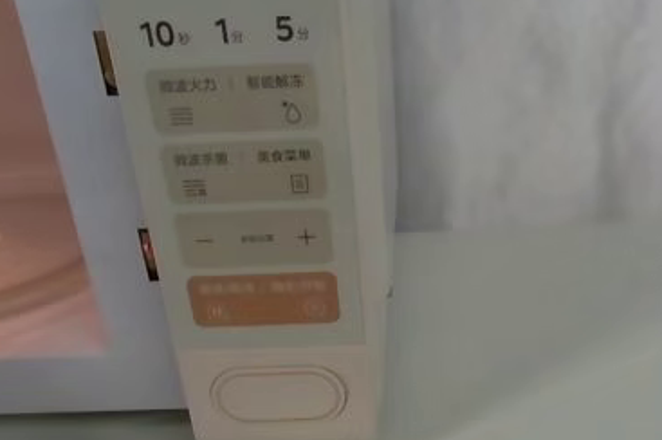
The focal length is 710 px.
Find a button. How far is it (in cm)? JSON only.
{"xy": [285, 392], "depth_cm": 30.1}
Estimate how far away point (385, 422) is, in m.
0.349
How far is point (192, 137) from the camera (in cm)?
25.0
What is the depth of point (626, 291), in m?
0.462
